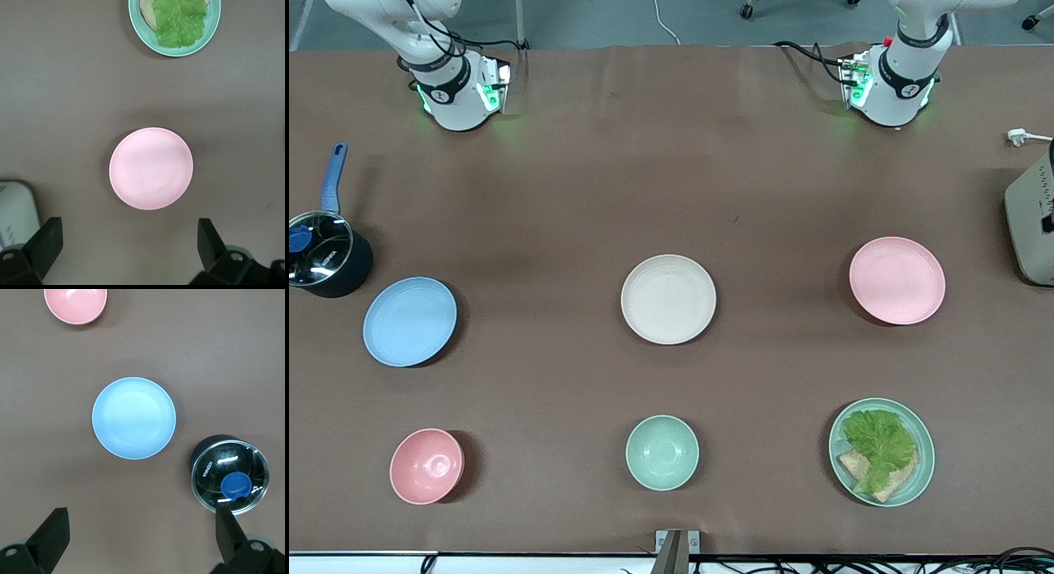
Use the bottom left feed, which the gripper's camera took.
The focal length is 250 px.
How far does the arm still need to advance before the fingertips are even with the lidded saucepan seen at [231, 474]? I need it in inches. 13.2 inches forward.
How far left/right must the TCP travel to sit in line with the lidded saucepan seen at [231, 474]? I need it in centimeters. Looks like 16.1 centimeters right.
